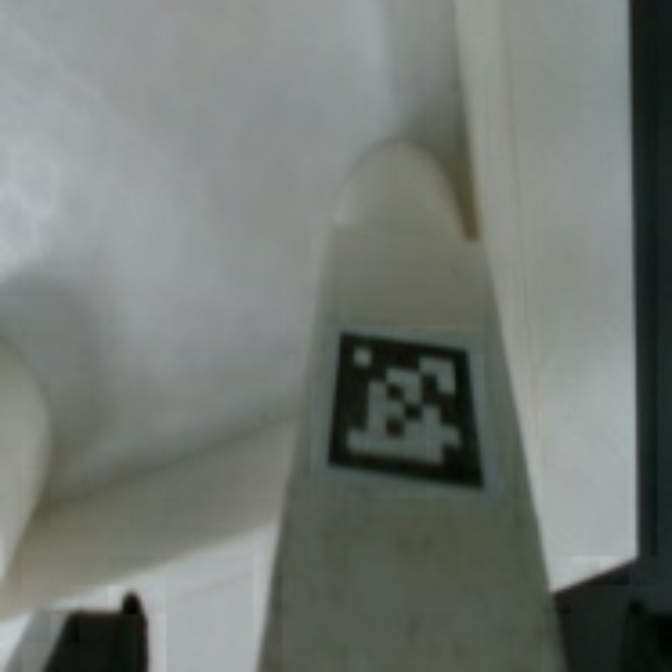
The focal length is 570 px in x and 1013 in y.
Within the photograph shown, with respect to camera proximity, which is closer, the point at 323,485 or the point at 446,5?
the point at 323,485

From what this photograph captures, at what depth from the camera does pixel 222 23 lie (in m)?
0.129

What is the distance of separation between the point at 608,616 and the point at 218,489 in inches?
4.67

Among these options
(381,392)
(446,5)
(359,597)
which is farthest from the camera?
(446,5)

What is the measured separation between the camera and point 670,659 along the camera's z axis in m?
0.074

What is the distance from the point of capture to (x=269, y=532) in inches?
5.31

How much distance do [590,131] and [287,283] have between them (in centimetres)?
7.3

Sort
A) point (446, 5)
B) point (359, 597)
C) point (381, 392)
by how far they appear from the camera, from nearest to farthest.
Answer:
point (359, 597)
point (381, 392)
point (446, 5)

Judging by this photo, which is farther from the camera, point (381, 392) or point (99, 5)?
point (99, 5)

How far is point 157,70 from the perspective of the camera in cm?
13.3

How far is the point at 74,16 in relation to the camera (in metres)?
0.131

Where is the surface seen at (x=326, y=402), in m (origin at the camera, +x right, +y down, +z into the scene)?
(-0.001, 0.006, 0.086)

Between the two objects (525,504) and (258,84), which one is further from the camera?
(258,84)

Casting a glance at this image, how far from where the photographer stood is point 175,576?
140 mm

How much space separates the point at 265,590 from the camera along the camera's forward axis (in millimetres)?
139

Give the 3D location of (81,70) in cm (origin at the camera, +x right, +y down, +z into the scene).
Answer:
(-5.9, -3.5, 13.4)

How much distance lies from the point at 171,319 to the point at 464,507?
98 mm

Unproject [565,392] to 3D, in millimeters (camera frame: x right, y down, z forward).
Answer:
(49, 7, 121)

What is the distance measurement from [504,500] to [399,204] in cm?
5.5

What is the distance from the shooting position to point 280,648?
2.50 inches

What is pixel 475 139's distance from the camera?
108 mm

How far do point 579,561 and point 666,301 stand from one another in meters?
0.045
